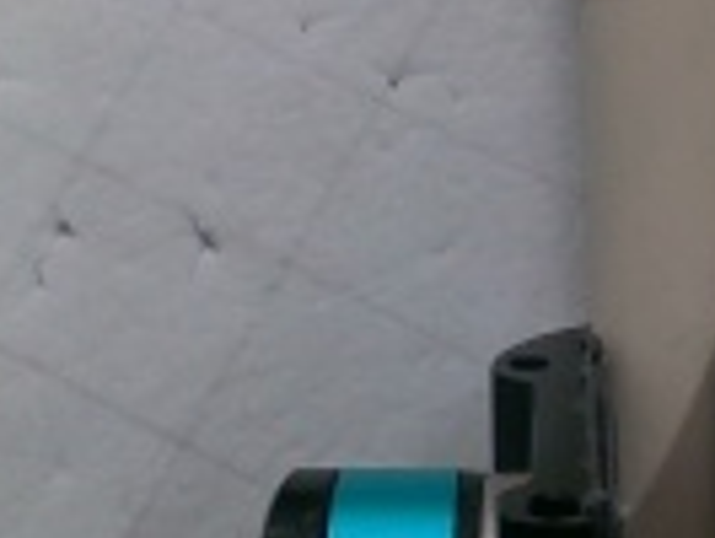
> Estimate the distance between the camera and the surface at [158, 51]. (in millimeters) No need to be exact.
About 128 mm
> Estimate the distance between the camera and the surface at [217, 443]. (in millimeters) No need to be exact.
About 115 mm
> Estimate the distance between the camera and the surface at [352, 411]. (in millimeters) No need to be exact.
About 114 mm
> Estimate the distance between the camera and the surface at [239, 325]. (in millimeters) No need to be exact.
About 118 mm
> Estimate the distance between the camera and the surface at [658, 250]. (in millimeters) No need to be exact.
About 94 mm
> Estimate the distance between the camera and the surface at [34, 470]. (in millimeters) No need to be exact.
About 117 mm
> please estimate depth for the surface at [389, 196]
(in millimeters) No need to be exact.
About 120 mm
